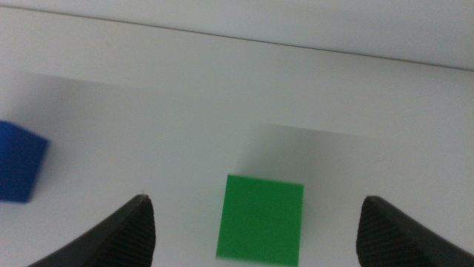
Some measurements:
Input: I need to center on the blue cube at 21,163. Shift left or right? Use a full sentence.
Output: With the gripper as reference, the blue cube at 21,163 sits to the left.
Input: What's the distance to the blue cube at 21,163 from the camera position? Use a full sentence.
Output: Measured from the camera, the blue cube at 21,163 is 23.9 centimeters away.
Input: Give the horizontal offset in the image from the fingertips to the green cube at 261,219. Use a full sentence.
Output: The arm's lateral step to align the jaws with the green cube at 261,219 is 1.0 centimeters right.
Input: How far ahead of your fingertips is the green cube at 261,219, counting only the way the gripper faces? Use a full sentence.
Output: In the gripper's forward direction, the gap from the tips to the green cube at 261,219 measures 8.1 centimeters.
